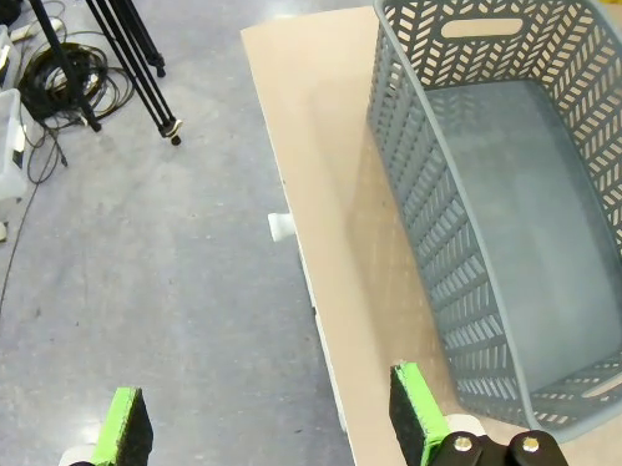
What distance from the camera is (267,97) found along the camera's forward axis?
398mm

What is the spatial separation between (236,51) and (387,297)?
139.9 cm

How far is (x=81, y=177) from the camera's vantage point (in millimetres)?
1329

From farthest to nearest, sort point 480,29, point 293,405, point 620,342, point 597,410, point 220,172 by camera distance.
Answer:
point 220,172
point 293,405
point 480,29
point 620,342
point 597,410

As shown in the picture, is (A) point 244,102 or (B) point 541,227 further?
(A) point 244,102

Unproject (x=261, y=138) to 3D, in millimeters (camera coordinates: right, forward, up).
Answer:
(-153, 1384, 295)

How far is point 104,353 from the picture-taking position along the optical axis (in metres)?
1.142

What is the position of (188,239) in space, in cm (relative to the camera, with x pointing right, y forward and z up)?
(-35.0, 126.4, -1.9)

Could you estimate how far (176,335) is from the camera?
117.0cm

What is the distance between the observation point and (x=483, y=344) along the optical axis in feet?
0.799

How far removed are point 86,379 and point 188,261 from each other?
17.94 inches

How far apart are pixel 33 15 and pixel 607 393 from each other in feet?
7.496

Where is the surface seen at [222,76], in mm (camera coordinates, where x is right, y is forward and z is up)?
(-297, 1469, 540)

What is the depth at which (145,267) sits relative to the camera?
123.2 cm

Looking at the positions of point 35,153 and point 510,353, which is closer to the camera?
point 510,353

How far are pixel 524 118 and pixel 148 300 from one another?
42.61 inches

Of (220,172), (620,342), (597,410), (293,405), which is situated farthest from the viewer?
(220,172)

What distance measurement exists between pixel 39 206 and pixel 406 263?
4.441 ft

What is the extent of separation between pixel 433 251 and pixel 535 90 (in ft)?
0.797

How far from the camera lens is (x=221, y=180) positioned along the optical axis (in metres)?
1.330

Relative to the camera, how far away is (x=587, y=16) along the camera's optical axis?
31.6 centimetres

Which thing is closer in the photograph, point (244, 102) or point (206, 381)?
point (206, 381)

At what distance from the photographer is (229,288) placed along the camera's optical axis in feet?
3.997
